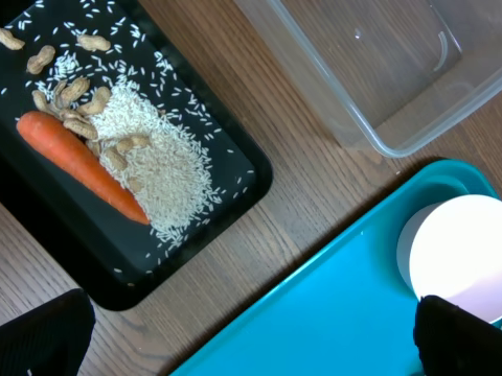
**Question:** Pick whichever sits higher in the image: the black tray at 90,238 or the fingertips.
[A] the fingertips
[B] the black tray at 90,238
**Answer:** [B] the black tray at 90,238

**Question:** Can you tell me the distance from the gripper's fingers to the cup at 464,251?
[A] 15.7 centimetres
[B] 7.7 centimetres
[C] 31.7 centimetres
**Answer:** [C] 31.7 centimetres

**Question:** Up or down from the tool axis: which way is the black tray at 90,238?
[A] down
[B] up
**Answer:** [A] down

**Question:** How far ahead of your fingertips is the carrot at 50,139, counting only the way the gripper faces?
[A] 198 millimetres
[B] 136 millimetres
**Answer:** [A] 198 millimetres

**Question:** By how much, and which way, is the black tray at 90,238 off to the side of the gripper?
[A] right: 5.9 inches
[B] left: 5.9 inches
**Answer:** [B] left: 5.9 inches

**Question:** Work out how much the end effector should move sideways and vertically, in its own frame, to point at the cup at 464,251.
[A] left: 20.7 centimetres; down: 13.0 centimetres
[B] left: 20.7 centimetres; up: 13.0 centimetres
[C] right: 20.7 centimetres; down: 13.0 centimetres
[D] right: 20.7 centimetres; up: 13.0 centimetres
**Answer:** [C] right: 20.7 centimetres; down: 13.0 centimetres

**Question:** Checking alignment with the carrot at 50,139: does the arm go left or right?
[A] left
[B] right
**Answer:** [A] left

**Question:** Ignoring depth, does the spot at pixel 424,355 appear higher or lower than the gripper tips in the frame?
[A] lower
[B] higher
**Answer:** [A] lower

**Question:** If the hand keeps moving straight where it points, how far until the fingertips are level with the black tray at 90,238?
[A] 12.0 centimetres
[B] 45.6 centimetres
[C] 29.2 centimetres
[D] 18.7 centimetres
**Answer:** [D] 18.7 centimetres

